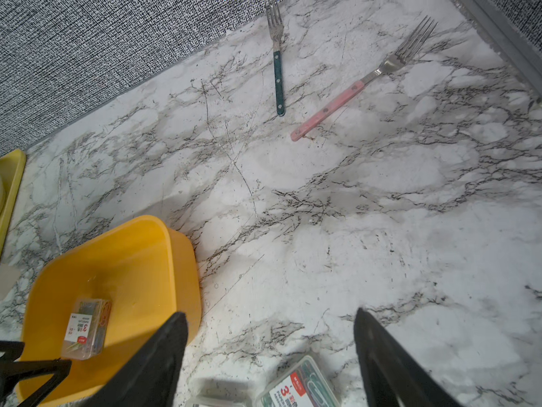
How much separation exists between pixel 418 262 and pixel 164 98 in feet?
1.66

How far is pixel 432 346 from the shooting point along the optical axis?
0.21 m

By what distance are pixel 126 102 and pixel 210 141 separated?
10.84 inches

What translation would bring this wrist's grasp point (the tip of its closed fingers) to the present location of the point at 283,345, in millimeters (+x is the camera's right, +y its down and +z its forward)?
(13, 99, 161)

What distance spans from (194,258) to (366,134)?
278 mm

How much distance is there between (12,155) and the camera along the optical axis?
59.0cm

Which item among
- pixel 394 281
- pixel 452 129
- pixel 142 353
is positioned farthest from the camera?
pixel 452 129

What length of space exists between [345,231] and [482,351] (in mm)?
149

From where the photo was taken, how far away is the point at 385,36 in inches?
12.96

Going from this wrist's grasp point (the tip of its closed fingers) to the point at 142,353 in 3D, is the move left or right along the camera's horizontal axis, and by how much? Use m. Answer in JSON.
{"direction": "left", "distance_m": 0.041}

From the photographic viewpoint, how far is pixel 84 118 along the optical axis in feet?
1.80

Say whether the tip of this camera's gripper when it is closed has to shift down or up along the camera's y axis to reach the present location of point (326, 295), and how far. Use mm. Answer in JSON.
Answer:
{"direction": "down", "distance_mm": 47}

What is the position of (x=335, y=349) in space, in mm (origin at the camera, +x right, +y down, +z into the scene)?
(67, 141, 240)

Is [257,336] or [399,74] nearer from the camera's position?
[257,336]

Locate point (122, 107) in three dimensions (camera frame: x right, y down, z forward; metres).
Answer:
(-0.333, -0.202, 0.505)

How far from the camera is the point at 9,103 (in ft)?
1.68

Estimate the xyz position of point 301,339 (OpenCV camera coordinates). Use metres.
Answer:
(0.033, 0.139, 0.253)

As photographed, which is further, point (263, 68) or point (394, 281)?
point (263, 68)

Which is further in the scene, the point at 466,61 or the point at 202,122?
the point at 202,122

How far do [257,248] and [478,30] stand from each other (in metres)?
0.39

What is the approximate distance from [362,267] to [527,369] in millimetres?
141

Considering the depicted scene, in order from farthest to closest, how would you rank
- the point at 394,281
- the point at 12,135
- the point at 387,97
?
the point at 12,135 > the point at 387,97 > the point at 394,281

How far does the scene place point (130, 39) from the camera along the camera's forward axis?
18.22 inches

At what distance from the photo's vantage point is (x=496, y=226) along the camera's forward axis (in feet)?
0.73

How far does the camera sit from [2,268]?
1.549 feet

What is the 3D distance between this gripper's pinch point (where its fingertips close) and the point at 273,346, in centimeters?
19.3

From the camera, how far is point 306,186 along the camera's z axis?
302mm
